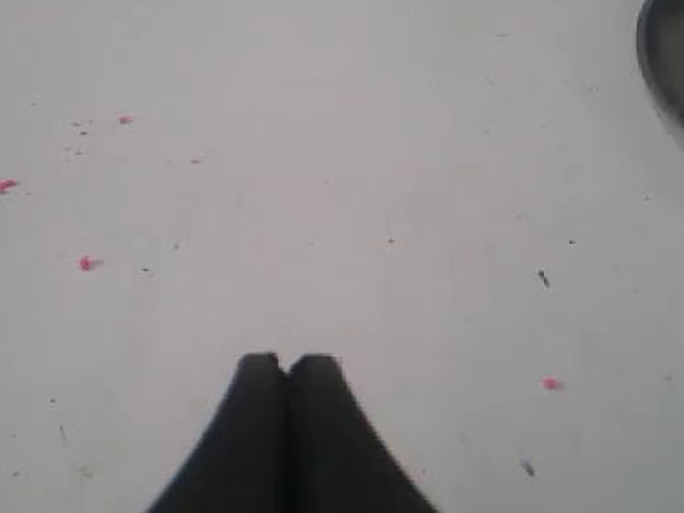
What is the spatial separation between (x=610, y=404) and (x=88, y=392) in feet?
0.515

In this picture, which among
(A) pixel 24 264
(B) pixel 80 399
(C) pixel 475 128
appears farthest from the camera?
(C) pixel 475 128

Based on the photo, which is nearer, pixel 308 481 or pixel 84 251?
pixel 308 481

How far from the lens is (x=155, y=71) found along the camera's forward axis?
403 millimetres

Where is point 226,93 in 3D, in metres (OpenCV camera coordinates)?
(-0.051, -0.072, 0.392)

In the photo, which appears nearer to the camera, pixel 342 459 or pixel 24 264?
pixel 342 459

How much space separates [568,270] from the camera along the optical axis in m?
0.319

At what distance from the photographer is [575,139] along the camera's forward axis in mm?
373

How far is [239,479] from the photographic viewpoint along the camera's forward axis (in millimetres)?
86

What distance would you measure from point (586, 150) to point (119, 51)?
216mm

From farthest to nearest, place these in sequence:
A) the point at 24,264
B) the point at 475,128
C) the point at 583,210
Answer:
the point at 475,128 > the point at 583,210 > the point at 24,264

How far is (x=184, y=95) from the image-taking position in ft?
1.279

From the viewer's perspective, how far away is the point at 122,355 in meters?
0.285

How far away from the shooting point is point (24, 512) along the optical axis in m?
0.246

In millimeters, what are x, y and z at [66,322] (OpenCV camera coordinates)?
(-91, 22, 294)

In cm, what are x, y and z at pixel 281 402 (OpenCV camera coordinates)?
(-0.7, 1.6, 10.1)

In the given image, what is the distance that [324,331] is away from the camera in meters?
0.295

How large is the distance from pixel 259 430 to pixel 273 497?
0.011 m

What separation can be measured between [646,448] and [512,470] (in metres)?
0.040

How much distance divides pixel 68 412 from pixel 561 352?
0.153 meters

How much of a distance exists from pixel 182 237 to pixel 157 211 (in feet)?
0.060

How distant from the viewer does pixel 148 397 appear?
0.274 meters

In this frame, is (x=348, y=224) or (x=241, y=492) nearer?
(x=241, y=492)
